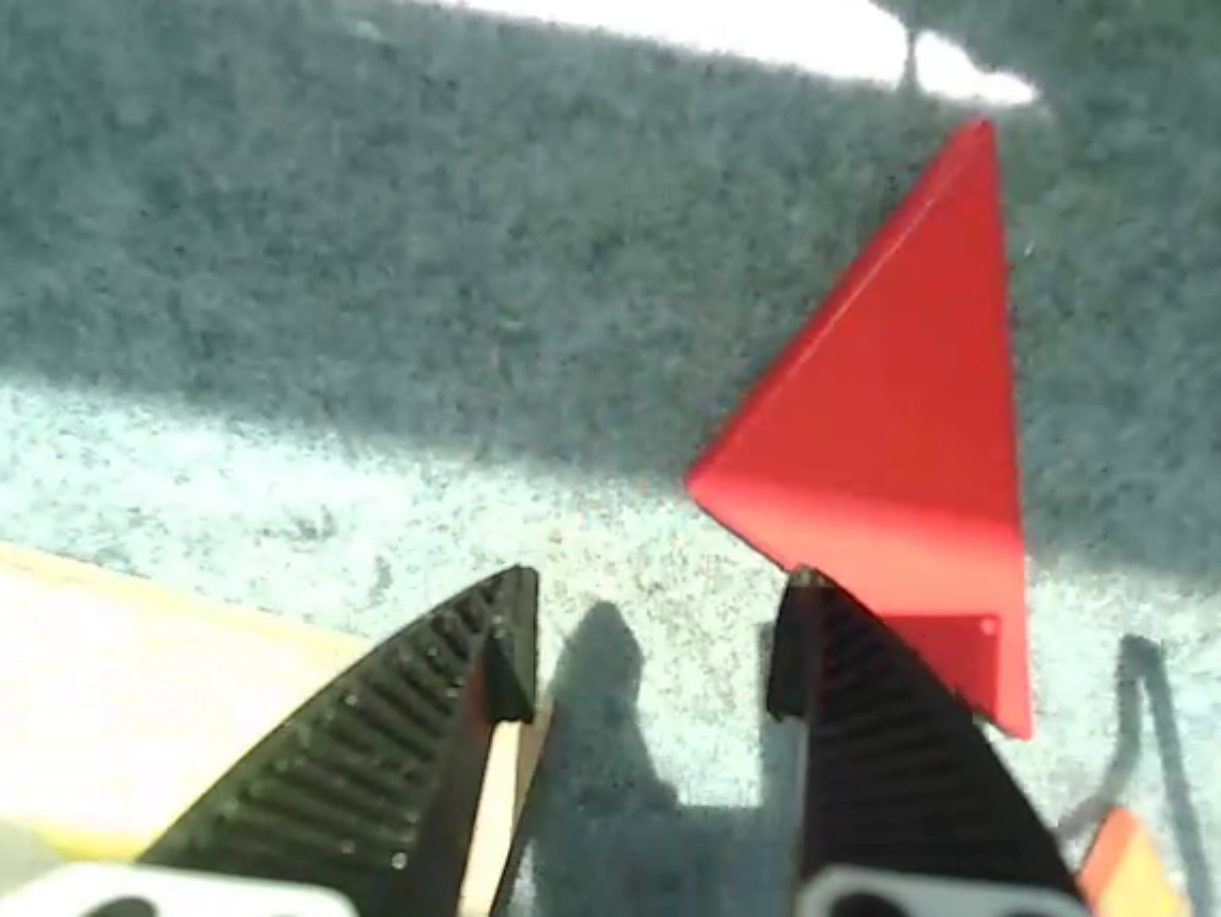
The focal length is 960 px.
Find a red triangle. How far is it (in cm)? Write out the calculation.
Location: (862, 468)
Opposite edges: (709, 447), (1013, 428)
Apparent size = sqrt((1013 - 709)^2 + (447 - 428)^2) = 305 px
Actual size: about 4.6 cm
Depth = focal length * actual size / apparent size = 960 * 4.6 / 305 = 14.5 cm
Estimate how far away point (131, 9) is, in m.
0.14
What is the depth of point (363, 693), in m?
0.10
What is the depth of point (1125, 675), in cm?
15.8
